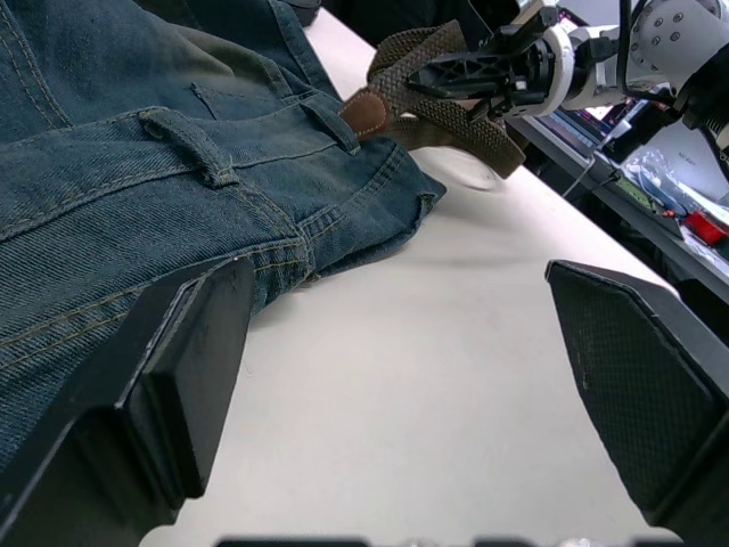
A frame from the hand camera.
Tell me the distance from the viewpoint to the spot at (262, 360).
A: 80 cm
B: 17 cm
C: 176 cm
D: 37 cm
B

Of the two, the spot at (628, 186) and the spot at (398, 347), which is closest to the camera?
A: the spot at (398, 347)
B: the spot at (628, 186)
A

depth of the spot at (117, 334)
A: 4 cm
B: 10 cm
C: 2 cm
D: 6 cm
D

